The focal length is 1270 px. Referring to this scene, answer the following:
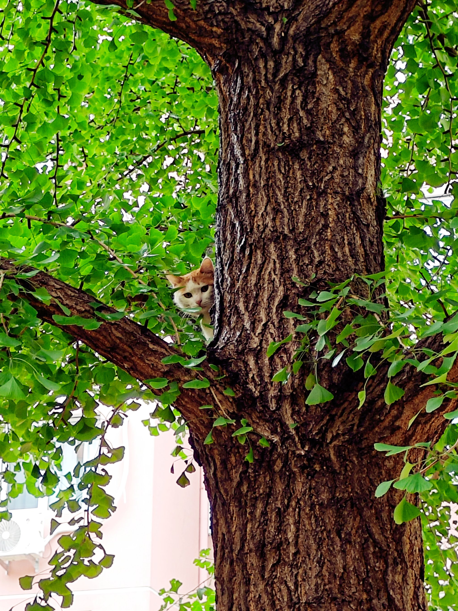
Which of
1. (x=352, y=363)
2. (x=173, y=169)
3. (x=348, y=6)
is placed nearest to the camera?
(x=352, y=363)

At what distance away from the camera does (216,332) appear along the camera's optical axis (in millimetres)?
2582

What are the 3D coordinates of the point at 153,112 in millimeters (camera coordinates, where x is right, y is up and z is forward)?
(-284, 726, 4794)

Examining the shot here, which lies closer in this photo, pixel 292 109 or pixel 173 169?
pixel 292 109

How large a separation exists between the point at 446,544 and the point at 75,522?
2.46 meters

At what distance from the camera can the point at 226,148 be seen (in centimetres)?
277

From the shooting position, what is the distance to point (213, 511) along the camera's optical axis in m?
2.42

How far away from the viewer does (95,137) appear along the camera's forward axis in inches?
184

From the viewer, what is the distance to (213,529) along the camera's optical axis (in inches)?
95.1

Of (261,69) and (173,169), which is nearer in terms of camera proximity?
(261,69)

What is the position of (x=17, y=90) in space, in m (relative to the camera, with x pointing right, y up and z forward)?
(-0.62, 0.63, 3.71)

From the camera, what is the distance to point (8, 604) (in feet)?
25.5

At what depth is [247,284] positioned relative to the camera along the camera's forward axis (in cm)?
252

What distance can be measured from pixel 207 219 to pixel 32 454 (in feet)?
2.86

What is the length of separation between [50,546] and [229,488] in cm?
589

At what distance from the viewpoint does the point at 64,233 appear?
2407mm

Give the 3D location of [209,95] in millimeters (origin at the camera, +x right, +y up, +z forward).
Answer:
(-70, 744, 4512)

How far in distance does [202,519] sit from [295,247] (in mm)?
6848

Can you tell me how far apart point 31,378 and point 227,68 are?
791 mm

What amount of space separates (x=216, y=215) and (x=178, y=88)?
1.82 m

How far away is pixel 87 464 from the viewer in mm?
2719

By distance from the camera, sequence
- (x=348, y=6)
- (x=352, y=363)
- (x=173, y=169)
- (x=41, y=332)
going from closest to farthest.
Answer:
(x=352, y=363) < (x=348, y=6) < (x=41, y=332) < (x=173, y=169)
